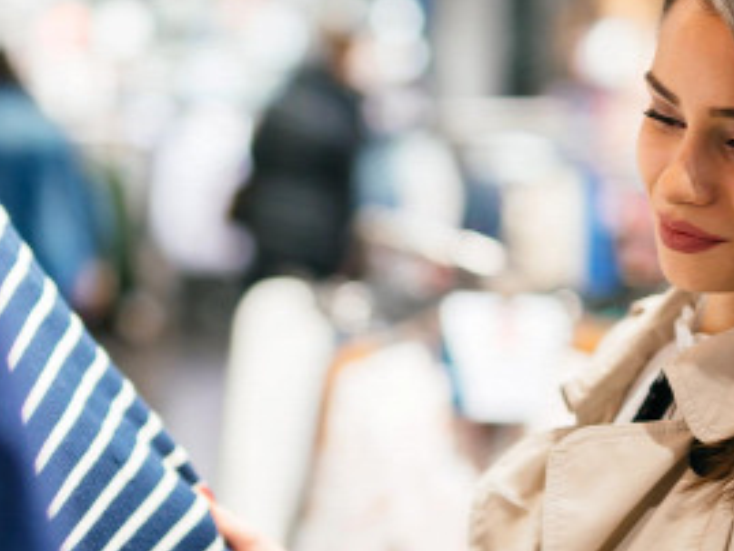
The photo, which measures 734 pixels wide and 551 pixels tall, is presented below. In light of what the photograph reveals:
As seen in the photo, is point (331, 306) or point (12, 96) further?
point (12, 96)

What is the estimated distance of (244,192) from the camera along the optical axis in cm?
552

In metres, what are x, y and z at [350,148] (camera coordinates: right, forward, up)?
(-0.06, 5.49, 0.48)

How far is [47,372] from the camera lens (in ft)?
2.80

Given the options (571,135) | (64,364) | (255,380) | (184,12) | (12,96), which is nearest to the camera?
(64,364)

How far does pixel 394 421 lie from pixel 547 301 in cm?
51

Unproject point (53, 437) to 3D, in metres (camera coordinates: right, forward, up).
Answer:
(-0.19, 0.84, -0.10)

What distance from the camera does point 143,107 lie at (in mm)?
9248

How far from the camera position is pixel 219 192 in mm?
7192

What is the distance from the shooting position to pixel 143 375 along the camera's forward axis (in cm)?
616

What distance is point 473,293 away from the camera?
2.64 m

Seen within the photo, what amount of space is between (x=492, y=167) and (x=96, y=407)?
222 inches

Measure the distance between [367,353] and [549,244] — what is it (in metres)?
3.46

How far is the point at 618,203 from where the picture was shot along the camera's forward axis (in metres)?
5.42

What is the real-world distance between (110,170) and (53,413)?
6308 millimetres

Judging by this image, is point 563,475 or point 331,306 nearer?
point 563,475

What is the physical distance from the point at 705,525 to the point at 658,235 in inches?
8.2

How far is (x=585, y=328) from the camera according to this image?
8.42ft

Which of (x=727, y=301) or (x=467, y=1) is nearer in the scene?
(x=727, y=301)

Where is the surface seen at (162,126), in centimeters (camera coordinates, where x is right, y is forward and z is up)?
(-123, 861, 89)

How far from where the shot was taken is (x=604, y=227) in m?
5.58

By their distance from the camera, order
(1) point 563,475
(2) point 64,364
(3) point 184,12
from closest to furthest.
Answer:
(2) point 64,364 < (1) point 563,475 < (3) point 184,12

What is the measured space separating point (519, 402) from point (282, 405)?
42cm
